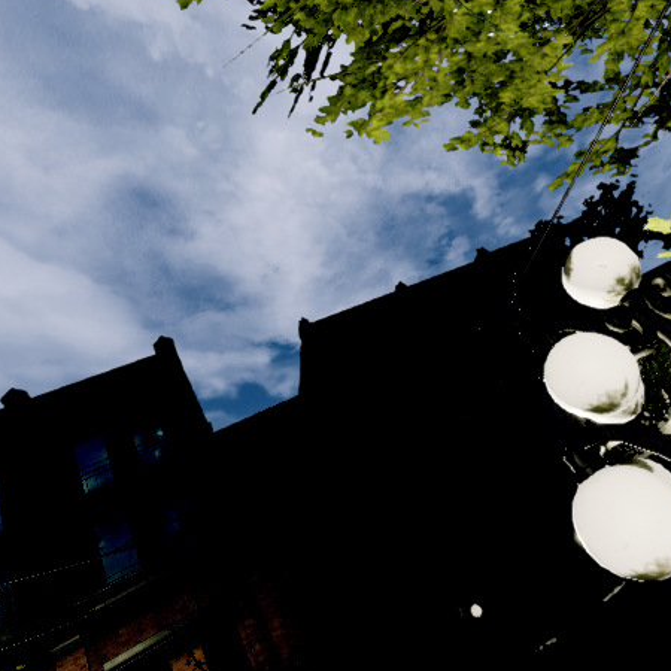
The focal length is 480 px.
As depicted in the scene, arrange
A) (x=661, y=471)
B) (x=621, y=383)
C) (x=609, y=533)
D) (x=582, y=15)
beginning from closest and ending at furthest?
(x=609, y=533), (x=621, y=383), (x=661, y=471), (x=582, y=15)

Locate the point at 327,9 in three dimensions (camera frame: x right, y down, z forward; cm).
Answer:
(-5, -207, 296)

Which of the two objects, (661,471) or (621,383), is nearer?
(621,383)

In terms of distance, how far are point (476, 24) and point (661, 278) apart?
2701 mm

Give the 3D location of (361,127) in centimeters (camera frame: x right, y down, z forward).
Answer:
(24, -184, 413)

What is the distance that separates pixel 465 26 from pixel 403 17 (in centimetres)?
53

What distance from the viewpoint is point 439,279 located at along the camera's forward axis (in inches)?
891

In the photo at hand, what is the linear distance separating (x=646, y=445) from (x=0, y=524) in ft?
60.2

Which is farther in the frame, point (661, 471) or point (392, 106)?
point (392, 106)

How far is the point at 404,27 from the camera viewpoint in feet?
10.6

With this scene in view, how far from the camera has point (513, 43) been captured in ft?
11.1

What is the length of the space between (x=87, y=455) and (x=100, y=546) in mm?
3112

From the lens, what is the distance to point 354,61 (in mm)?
3409

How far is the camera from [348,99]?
376cm

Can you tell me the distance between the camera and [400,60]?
3499 mm

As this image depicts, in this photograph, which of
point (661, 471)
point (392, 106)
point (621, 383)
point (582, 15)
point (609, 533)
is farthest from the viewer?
point (392, 106)

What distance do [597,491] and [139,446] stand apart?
17615 mm

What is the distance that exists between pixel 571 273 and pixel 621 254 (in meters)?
0.16

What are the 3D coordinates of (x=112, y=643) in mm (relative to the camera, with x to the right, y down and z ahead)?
(-5934, 8205, 13280)

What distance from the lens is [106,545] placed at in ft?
48.7

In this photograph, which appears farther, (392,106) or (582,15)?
(392,106)

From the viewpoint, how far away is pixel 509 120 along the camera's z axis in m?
4.42

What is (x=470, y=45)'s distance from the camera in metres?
3.45
